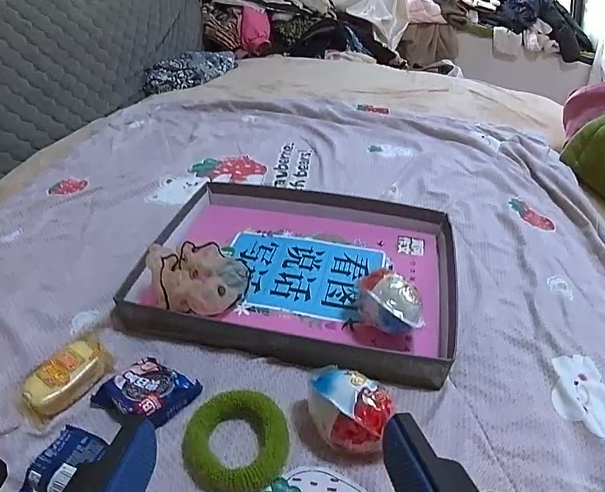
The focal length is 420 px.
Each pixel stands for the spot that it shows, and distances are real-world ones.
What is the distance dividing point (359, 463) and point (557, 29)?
2.95 m

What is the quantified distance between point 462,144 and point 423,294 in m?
0.45

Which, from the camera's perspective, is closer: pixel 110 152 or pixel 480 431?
pixel 480 431

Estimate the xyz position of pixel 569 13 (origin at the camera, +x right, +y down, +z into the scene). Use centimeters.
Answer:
(189.6, -173.2, 217.5)

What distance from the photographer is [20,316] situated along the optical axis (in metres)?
0.36

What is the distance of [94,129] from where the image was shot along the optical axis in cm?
82.5

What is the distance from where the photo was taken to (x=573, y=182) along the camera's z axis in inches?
23.55

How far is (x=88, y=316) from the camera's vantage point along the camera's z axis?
0.36 metres

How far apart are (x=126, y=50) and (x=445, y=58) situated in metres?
1.99

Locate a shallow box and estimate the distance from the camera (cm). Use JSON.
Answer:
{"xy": [276, 345], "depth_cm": 32.8}

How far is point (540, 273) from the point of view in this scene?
42.8 cm

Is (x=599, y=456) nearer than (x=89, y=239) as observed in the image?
Yes

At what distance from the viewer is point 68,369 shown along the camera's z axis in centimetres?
28.8

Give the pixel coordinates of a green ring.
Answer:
(237, 442)

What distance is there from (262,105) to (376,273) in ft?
2.11

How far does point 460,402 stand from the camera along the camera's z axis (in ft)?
0.97

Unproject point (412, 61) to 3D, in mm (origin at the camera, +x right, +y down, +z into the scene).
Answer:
(674, -1142, 2322)

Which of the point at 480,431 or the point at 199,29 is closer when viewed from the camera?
the point at 480,431

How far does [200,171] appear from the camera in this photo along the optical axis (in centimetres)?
62.0
